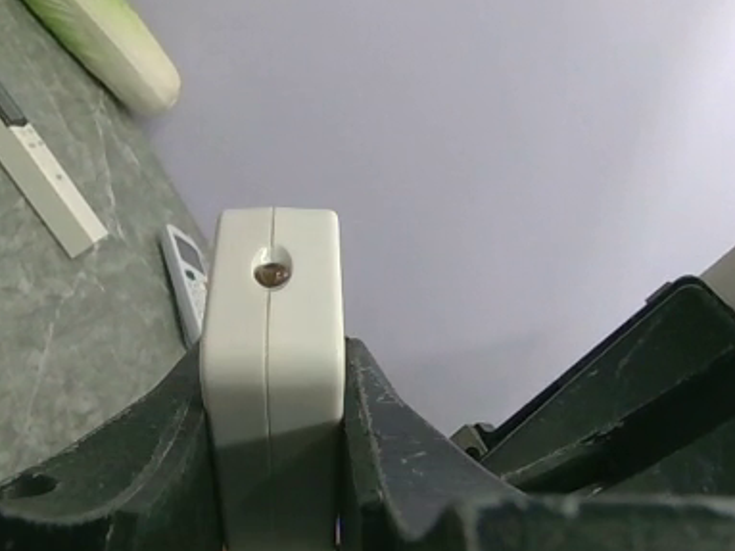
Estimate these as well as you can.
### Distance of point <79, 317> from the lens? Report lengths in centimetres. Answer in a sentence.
Its depth is about 51 cm.

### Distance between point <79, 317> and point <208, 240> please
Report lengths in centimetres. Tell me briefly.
34 cm

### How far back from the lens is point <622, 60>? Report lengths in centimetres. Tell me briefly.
Looks like 78 cm.

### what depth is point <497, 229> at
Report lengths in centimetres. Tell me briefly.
Roughly 82 cm.

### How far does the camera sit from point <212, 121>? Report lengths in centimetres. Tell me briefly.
About 84 cm.

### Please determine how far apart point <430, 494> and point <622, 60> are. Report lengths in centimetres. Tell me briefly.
Looks like 79 cm.

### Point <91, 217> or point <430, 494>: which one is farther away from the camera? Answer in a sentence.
Point <91, 217> is deeper.

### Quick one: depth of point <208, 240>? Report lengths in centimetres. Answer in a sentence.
It's roughly 84 cm from the lens.

